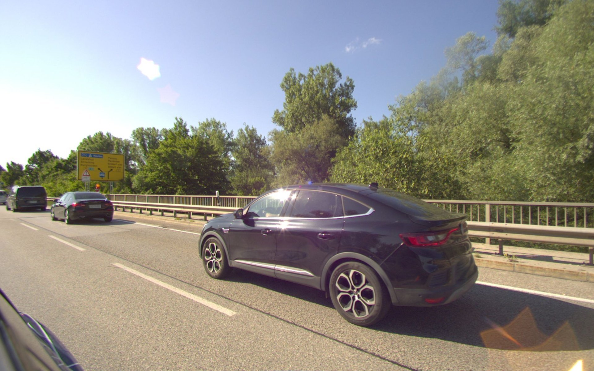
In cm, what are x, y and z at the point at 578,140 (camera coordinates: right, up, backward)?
(824, 124, -889)

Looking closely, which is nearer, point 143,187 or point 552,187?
point 552,187

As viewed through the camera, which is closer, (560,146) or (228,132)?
(560,146)

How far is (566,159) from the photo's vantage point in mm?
8832

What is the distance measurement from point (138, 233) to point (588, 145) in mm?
13594

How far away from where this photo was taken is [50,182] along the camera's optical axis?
45.1m

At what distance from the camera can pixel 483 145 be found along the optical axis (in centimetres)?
1309

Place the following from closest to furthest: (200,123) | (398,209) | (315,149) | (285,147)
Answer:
(398,209) < (285,147) < (315,149) < (200,123)

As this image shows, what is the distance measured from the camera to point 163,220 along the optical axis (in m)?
14.4

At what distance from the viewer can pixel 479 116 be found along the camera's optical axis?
1385 cm

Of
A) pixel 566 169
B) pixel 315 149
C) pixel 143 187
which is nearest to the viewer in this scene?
pixel 566 169

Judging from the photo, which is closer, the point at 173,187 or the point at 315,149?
the point at 173,187

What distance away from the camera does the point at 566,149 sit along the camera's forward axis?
8546mm

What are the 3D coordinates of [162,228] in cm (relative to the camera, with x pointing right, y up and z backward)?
(-517, -169, -1231)

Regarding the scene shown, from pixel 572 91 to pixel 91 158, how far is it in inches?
1304

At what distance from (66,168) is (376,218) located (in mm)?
64212

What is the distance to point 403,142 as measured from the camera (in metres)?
9.78

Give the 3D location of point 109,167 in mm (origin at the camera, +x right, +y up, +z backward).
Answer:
(-17592, 1584, -29684)

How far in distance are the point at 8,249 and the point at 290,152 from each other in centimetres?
3143

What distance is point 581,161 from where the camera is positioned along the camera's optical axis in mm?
8316

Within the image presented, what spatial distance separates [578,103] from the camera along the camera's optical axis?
850cm

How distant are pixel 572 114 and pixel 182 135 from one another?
30167 mm

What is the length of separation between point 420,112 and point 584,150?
182 inches
